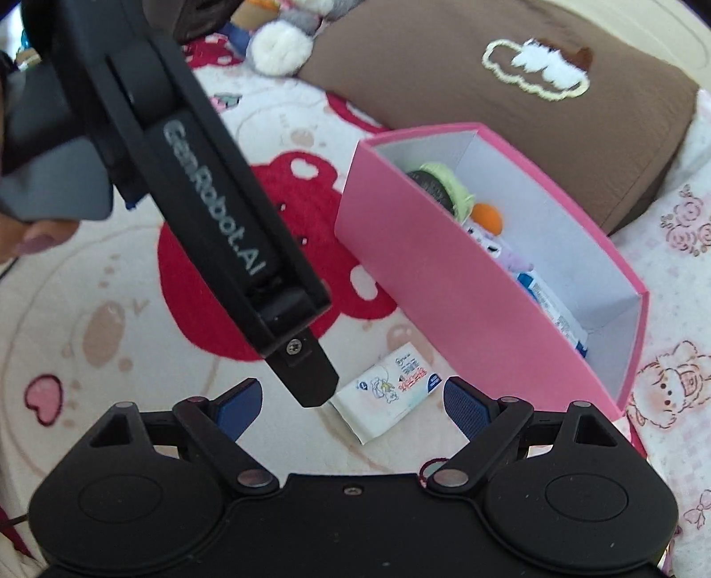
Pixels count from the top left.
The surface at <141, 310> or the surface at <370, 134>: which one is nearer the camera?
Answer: Should be the surface at <141, 310>.
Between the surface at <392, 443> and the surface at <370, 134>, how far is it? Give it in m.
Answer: The distance is about 0.427 m.
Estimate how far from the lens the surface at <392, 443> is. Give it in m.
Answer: About 0.230 m.
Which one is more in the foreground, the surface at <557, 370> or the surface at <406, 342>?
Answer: I'd say the surface at <557, 370>.
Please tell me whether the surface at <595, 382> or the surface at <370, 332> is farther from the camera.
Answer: The surface at <370, 332> is farther.
